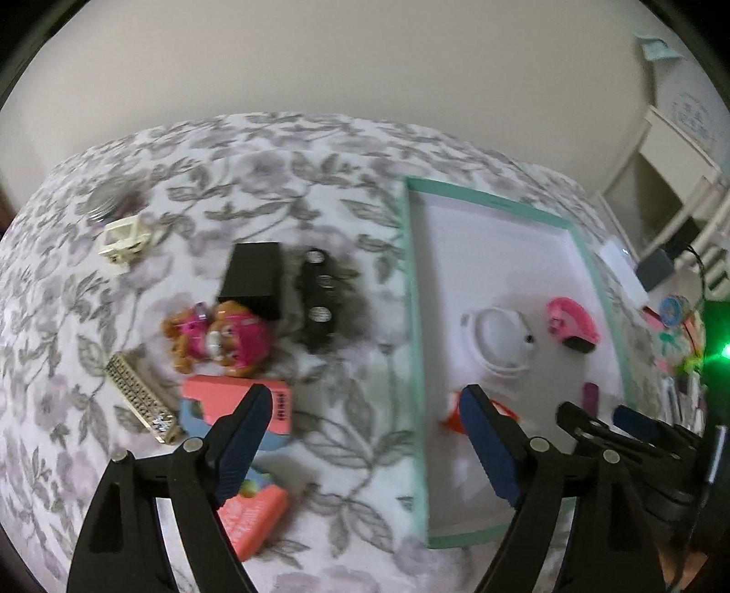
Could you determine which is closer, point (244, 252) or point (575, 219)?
point (244, 252)

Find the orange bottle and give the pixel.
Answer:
[456,420]

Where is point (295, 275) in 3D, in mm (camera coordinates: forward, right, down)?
(209, -52, -29)

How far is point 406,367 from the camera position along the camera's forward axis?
0.612 feet

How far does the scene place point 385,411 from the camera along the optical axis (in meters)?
0.171

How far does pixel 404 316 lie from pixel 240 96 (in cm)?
45.0

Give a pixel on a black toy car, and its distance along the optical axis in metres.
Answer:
(320, 301), 0.168 metres

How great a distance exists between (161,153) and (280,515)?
461mm

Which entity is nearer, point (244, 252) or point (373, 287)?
point (244, 252)

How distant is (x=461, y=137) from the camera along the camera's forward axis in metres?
0.381

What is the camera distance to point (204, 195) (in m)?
0.243

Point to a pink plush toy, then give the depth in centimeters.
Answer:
(219, 338), 14.5 centimeters

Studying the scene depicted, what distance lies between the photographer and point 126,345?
16.0 cm

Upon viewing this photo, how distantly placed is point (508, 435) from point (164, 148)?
50.2cm

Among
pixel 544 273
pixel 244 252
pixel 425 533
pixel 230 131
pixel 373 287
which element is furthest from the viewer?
pixel 230 131

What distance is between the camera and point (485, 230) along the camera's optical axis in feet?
0.857

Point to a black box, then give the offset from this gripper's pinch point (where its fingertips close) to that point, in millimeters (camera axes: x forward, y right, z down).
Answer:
(253, 278), offset (41, -71, -57)

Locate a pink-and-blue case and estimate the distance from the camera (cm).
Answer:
[210, 402], 13.9 cm

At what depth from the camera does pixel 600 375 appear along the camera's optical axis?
0.198m

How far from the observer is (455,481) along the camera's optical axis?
0.493 ft

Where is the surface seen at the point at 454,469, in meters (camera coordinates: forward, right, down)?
(0.154, 0.059, 0.101)

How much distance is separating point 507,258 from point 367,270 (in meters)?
0.142
